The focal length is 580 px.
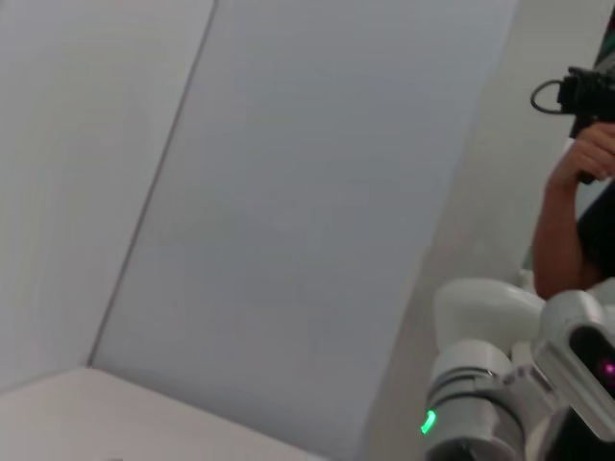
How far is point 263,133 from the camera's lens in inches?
30.15

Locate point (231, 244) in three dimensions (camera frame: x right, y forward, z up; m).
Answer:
(-0.091, 0.763, -0.014)

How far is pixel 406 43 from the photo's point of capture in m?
0.762

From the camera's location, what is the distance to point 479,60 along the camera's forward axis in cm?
76.0

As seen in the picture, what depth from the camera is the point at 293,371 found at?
75.5cm

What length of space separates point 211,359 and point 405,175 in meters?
0.347

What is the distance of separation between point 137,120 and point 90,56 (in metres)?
0.131

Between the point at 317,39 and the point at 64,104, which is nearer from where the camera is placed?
the point at 64,104

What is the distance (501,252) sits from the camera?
1557 millimetres

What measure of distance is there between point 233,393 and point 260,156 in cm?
31.0

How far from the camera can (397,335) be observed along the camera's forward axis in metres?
0.753

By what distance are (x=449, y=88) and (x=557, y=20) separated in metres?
1.023

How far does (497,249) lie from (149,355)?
1073mm

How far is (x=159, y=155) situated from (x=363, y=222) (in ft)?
0.919

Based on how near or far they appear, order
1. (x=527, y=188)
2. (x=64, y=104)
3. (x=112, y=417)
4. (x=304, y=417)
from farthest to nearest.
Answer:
(x=527, y=188)
(x=304, y=417)
(x=112, y=417)
(x=64, y=104)

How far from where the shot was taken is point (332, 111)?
30.01 inches

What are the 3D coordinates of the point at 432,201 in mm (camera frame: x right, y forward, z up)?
(170, 756, 42)

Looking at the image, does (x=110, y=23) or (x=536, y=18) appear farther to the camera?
(x=536, y=18)

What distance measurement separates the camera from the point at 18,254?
55.0 centimetres

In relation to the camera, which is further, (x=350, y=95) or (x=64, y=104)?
(x=350, y=95)

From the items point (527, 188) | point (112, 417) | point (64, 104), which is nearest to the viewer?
point (64, 104)

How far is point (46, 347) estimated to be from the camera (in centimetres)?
66.0

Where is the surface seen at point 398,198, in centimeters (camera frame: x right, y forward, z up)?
(12.6, 75.6, 4.5)
